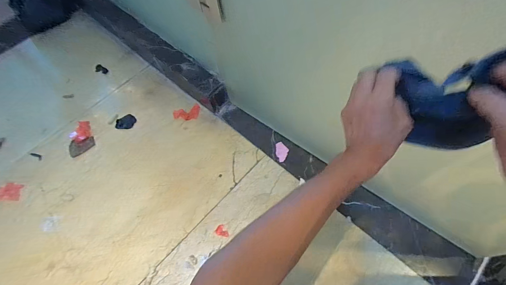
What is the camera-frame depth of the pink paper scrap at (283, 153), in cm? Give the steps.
Opposite edges: (281, 141), (281, 162)
Real size across the line of sight ≈ 5.9 cm
Size in the image = 162 - 141 = 21 px
Focal length ≈ 250 px
Depth = focal length · real size / size in the image = 250 · 5.9 / 21 = 70.2 cm
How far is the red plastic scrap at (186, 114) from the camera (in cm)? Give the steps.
Opposite edges: (173, 117), (200, 109)
Real size across the line of sight ≈ 9.0 cm
Size in the image = √((200 - 173)² + (117 - 109)²) = 28 px
Depth = focal length · real size / size in the image = 250 · 9.0 / 28 = 80.4 cm
